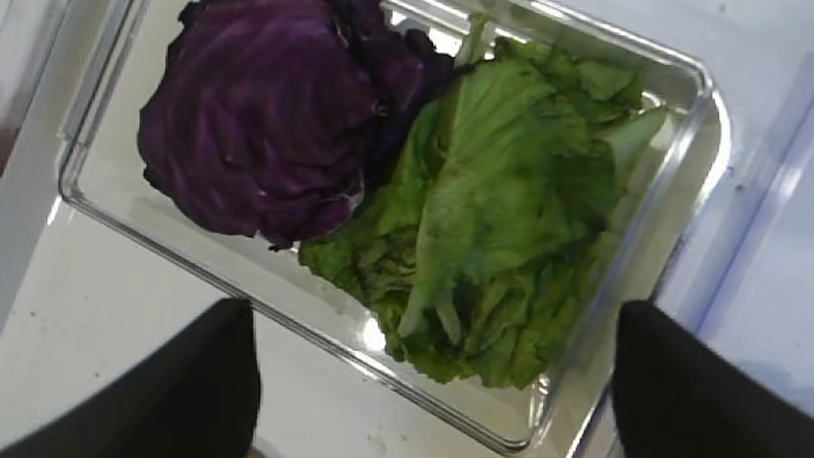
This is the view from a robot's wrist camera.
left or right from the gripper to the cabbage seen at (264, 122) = Left
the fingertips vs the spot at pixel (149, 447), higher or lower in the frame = Higher
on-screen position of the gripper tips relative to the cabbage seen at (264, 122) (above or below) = Below
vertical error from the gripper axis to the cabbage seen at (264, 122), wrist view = Up 5 millimetres
